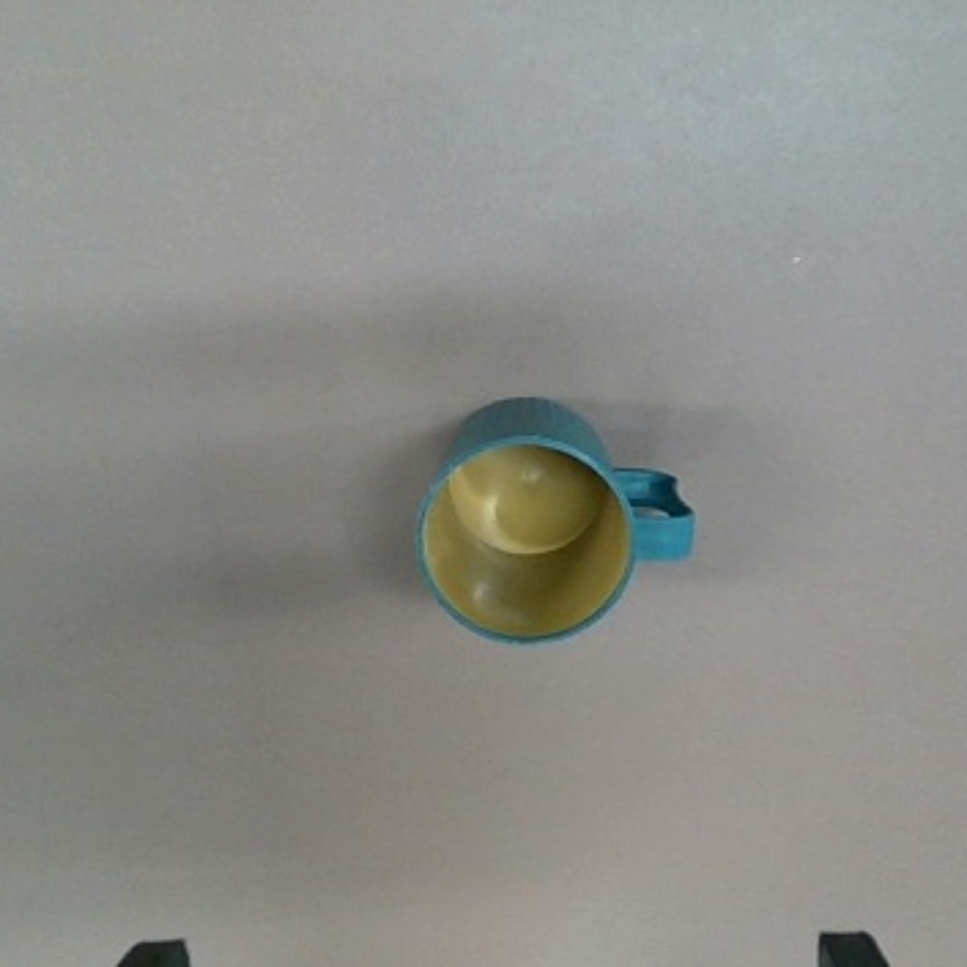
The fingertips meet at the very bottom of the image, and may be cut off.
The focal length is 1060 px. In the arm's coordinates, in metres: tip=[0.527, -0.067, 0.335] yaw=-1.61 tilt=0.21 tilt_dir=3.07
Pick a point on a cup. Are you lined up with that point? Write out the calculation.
Cup: at (535, 530)
Going straight down, the gripper lands at: (548, 466)
Gap right in the picture ≈ -0.007 m
Gap up in the picture ≈ -0.029 m
Picture right, in the arm's axes = (cos(yaw), sin(yaw)) = (cos(-1.61), sin(-1.61)) = (-0.039, -0.999)
Picture up, in the arm's axes = (-sin(yaw), cos(yaw)) = (0.999, -0.039)
Move = gap right × picture right + gap up × picture up = -0.007 × (-0.039, -0.999) + (-0.029) × (0.999, -0.039) = (-0.029, 0.008) m
New position = tip + move = (0.527, -0.067) + (-0.029, 0.008) = (0.498, -0.059) m
Distance to move = √((-0.029)² + 0.008²) = 0.030 m
Lined up (within 0.02 m)? 0.030 ≥ 0.02, so no
